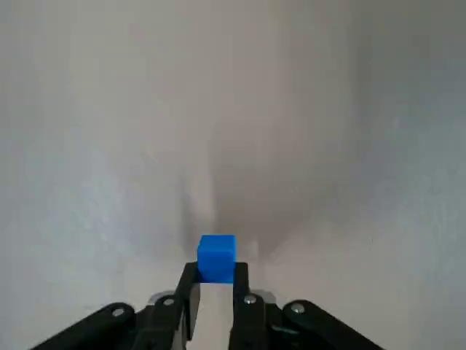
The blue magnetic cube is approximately 1.9cm in width.
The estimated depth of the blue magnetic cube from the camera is 14.2cm.
